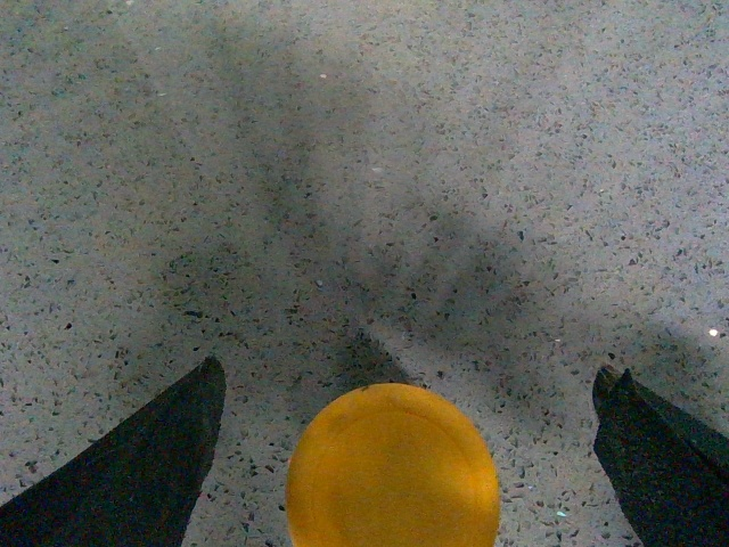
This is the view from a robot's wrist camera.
Which one is less deep in the scene, the yellow button seen at x=393, y=468 or the surface at x=71, y=181?
The yellow button seen at x=393, y=468
The surface at x=383, y=342 or the speckled grey table seen at x=377, y=172: which one is nearer the camera?
The surface at x=383, y=342
Please tell me whether the surface at x=422, y=437 or the surface at x=254, y=256 is farther from the camera.
The surface at x=254, y=256
Tell which is farther away: the surface at x=311, y=506 or the surface at x=166, y=39.
The surface at x=166, y=39
Is the surface at x=542, y=117 out past 30 cm from the camera?
No
distance the speckled grey table seen at x=377, y=172 and the yellow button seen at x=393, y=468
Give it in centimeters.
13.1 cm
